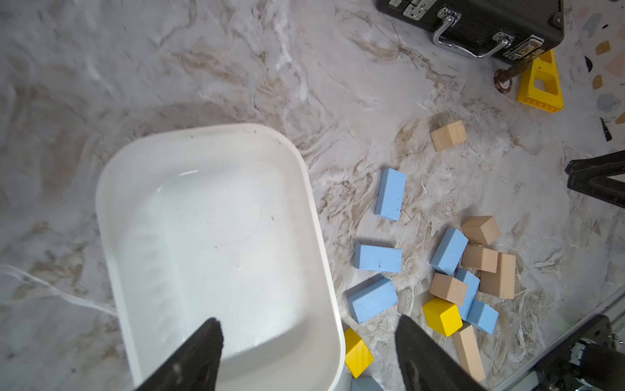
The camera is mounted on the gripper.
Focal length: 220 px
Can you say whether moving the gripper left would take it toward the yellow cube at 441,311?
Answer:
no
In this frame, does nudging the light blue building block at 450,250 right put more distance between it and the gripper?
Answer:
yes
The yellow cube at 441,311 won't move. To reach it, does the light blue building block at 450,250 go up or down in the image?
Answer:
down
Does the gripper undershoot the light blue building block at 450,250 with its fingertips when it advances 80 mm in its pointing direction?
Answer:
yes
